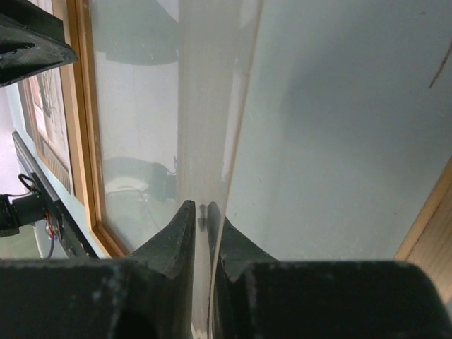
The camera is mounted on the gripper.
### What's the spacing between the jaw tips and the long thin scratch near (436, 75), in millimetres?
105 millimetres

